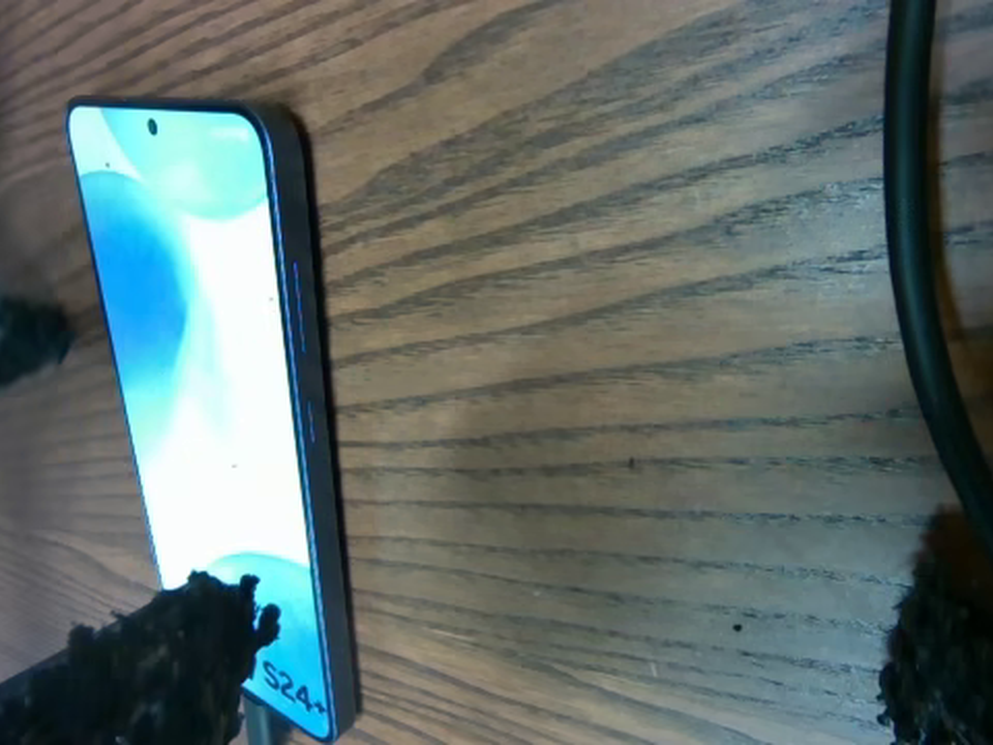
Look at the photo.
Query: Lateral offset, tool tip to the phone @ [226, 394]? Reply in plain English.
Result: Estimate: 8.1 cm to the left.
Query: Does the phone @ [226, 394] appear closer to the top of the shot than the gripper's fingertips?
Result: Yes.
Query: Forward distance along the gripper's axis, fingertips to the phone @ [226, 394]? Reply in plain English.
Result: 6.4 cm more.
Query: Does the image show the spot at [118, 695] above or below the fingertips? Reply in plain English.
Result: The spot at [118, 695] appears below the fingertips in the image.
